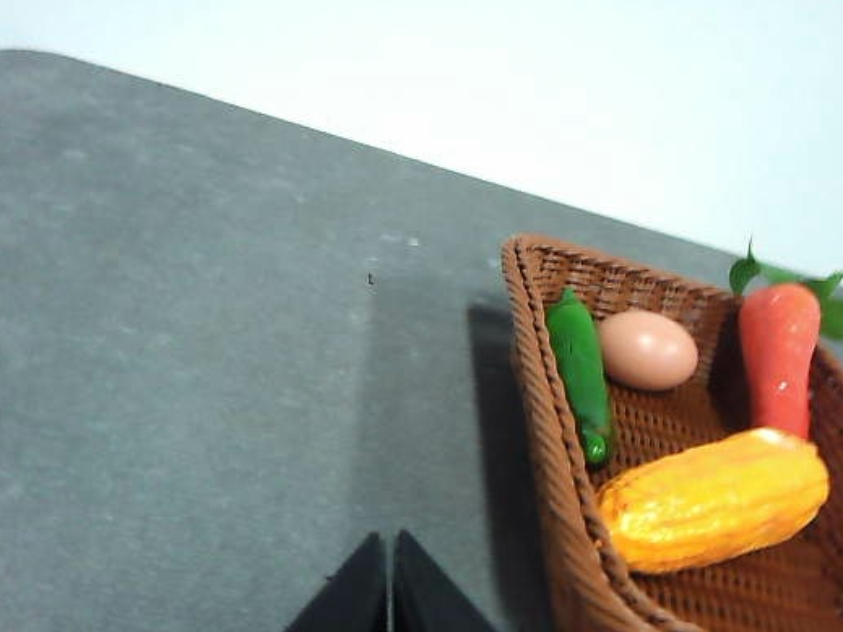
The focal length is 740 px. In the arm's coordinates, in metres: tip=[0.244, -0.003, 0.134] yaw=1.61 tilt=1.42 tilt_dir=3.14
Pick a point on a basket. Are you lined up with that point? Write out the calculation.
Basket: pixel (561, 471)
Where the gripper would land if lowered vertically: below the image
Gap right in the image ~ 0.074 m
Gap up in the image ~ 0.111 m
Image right, in the arm's axes = (cos(yaw), sin(yaw)) = (cos(1.61), sin(1.61)) = (-0.039, 0.999)
Image up, in the arm's axes = (-sin(yaw), cos(yaw)) = (-0.999, -0.039)
Move = gap right * image right + gap up * image up = 0.074 * (-0.039, 0.999) + 0.111 * (-0.999, -0.039) = (-0.114, 0.070) m
New position = tip + move = (0.244, -0.003) + (-0.114, 0.070) = (0.130, 0.067) m
Distance to move = sqrt((-0.114)**2 + 0.070**2) = 0.134 m
Lined up (within 0.02 m)? 0.134 >= 0.02, so no
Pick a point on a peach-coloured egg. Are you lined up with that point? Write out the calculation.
Peach-coloured egg: pixel (647, 351)
Where the gripper would land if lowered vertically: below the image
Gap right in the image ~ 0.165 m
Gap up in the image ~ 0.271 m
Image right, in the arm's axes = (cos(yaw), sin(yaw)) = (cos(1.61), sin(1.61)) = (-0.039, 0.999)
Image up, in the arm's axes = (-sin(yaw), cos(yaw)) = (-0.999, -0.039)
Move = gap right * image right + gap up * image up = 0.165 * (-0.039, 0.999) + 0.271 * (-0.999, -0.039) = (-0.277, 0.154) m
New position = tip + move = (0.244, -0.003) + (-0.277, 0.154) = (-0.033, 0.151) m
Distance to move = sqrt((-0.277)**2 + 0.154**2) = 0.317 m
Lined up (within 0.02 m)? 0.317 >= 0.02, so no
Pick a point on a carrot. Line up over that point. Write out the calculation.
Carrot: pixel (778, 358)
Where the gripper would land if lowered vertically: below the image
Gap right in the image ~ 0.227 m
Gap up in the image ~ 0.258 m
Image right, in the arm's axes = (cos(yaw), sin(yaw)) = (cos(1.61), sin(1.61)) = (-0.039, 0.999)
Image up, in the arm's axes = (-sin(yaw), cos(yaw)) = (-0.999, -0.039)
Move = gap right * image right + gap up * image up = 0.227 * (-0.039, 0.999) + 0.258 * (-0.999, -0.039) = (-0.267, 0.217) m
New position = tip + move = (0.244, -0.003) + (-0.267, 0.217) = (-0.023, 0.214) m
Distance to move = sqrt((-0.267)**2 + 0.217**2) = 0.344 m
Already lined up (within 0.02 m)? 0.344 >= 0.02, so no
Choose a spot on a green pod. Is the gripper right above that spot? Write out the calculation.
Green pod: pixel (579, 371)
Where the gripper would land if lowered vertically: below the image
Gap right in the image ~ 0.116 m
Gap up in the image ~ 0.231 m
Image right, in the arm's axes = (cos(yaw), sin(yaw)) = (cos(1.61), sin(1.61)) = (-0.039, 0.999)
Image up, in the arm's axes = (-sin(yaw), cos(yaw)) = (-0.999, -0.039)
Move = gap right * image right + gap up * image up = 0.116 * (-0.039, 0.999) + 0.231 * (-0.999, -0.039) = (-0.235, 0.107) m
New position = tip + move = (0.244, -0.003) + (-0.235, 0.107) = (0.009, 0.104) m
Distance to move = sqrt((-0.235)**2 + 0.107**2) = 0.258 m
Lined up (within 0.02 m)? 0.258 >= 0.02, so no
